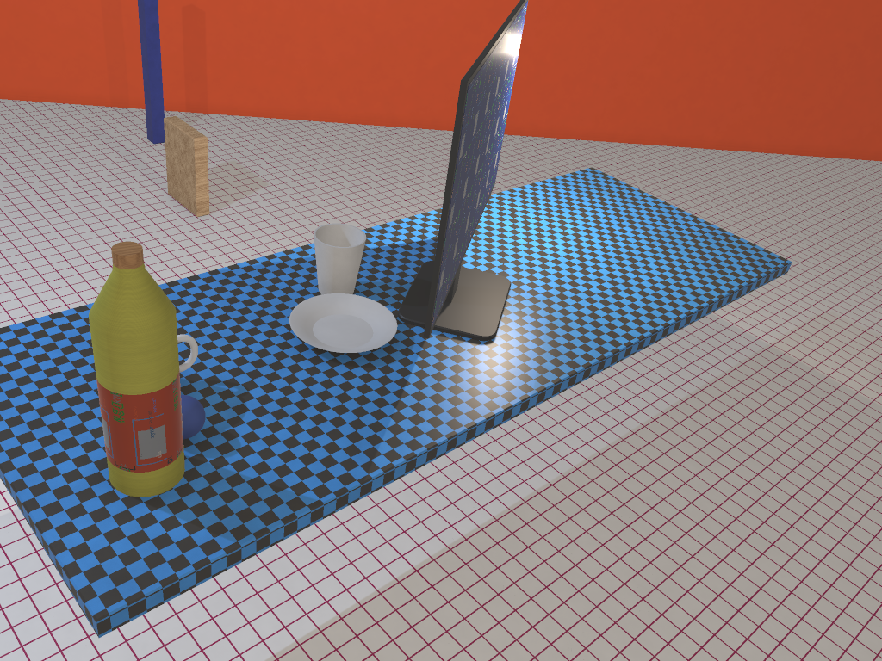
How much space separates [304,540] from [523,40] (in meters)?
2.77

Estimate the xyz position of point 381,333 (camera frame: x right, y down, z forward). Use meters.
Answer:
(-0.094, 0.005, 1.294)

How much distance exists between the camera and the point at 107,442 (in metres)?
0.93

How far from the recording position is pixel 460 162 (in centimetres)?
102.4

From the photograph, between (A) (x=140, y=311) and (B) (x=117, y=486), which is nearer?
(A) (x=140, y=311)

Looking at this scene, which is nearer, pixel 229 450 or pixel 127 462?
pixel 127 462

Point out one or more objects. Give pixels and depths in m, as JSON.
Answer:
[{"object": "plate", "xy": [343, 323], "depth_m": 1.316}, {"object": "monitor", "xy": [468, 199], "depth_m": 1.216}]

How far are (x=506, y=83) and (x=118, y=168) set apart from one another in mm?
2177

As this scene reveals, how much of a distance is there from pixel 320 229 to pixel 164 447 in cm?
54.1

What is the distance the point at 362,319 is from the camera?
52.42 inches

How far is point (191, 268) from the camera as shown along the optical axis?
8.375ft

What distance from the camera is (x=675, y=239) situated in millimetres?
1766

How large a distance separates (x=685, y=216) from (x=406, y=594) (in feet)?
3.45

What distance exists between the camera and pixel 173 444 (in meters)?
0.95

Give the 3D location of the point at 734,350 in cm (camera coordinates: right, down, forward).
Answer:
(93.3, 6.4, 257.1)

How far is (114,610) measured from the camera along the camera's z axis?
2.723ft

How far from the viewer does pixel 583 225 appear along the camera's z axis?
1762 millimetres

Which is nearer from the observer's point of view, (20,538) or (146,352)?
(146,352)
